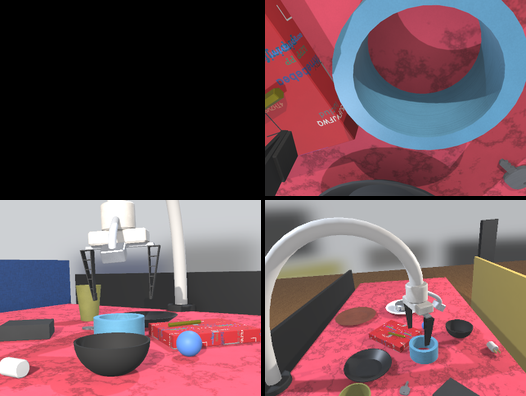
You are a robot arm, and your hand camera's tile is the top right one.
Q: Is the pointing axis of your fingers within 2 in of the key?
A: No
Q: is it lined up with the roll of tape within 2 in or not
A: Yes
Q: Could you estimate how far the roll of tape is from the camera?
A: 6.4 in
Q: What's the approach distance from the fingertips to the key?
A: 2.9 in
